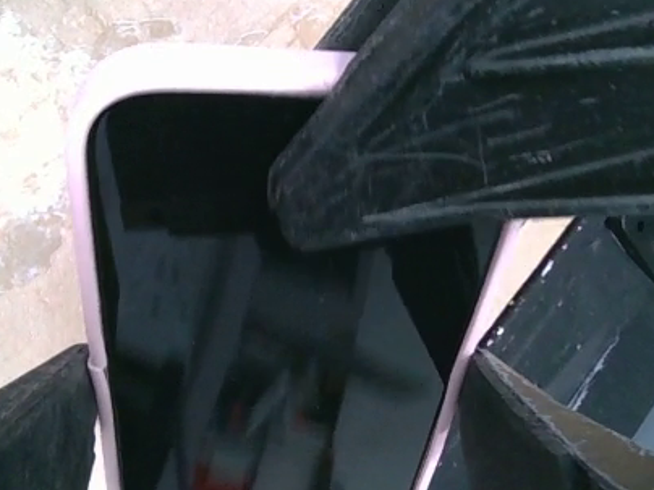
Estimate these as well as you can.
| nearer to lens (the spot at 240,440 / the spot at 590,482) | spot at 590,482 |
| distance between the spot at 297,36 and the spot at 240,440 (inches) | 7.9 |
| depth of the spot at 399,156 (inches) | 3.7 |
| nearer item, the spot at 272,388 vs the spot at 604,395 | spot at 272,388 |
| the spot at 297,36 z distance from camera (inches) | 11.6 |
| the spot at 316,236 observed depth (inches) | 4.0 |
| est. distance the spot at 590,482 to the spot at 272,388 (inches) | 2.6 |
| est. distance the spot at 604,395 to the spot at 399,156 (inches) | 12.8 |
